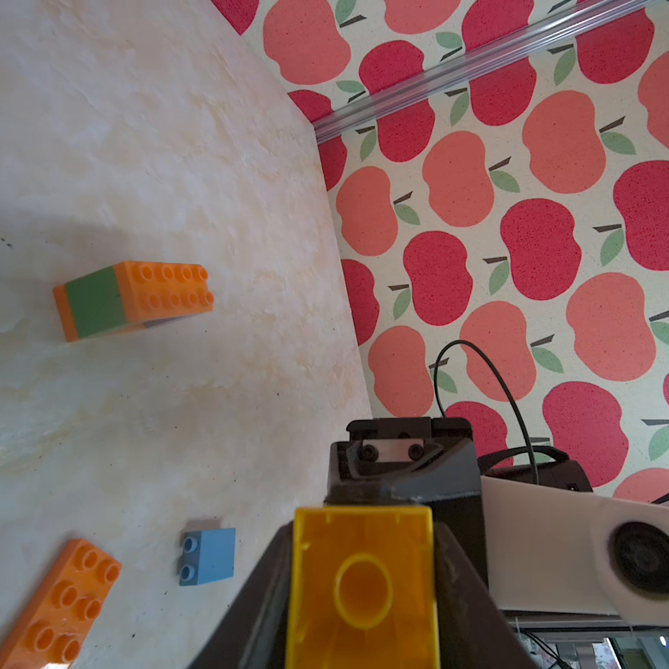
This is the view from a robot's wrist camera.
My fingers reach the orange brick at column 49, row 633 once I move 149 millimeters to the left, 113 millimeters down and 35 millimeters forward.
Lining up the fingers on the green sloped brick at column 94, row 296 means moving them 155 millimeters to the left and 6 millimeters up.
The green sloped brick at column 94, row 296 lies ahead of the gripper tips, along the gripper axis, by 138 millimeters.
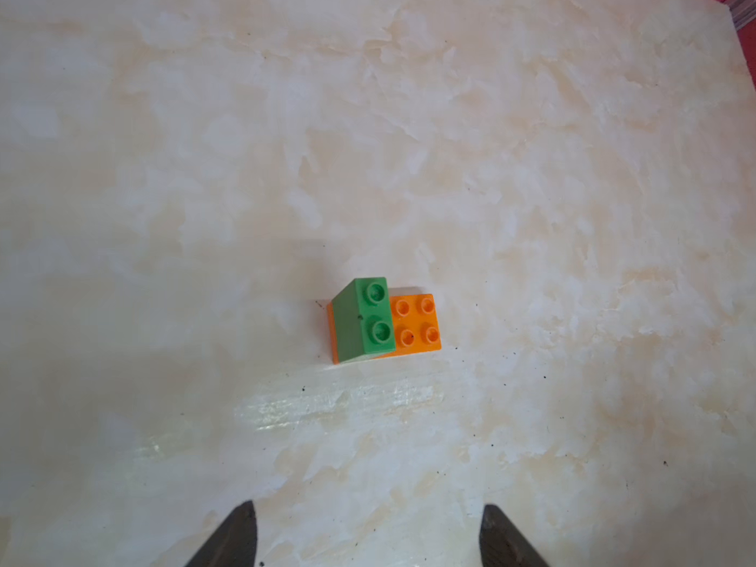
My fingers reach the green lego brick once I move 1 millimeter to the left, 9 millimeters up and 71 millimeters forward.
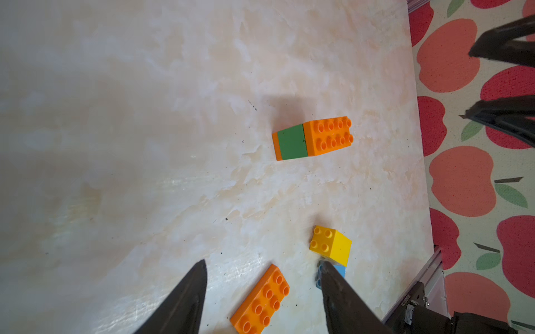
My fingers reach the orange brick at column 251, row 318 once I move 12 millimeters to the left, 116 millimeters down and 35 millimeters forward.
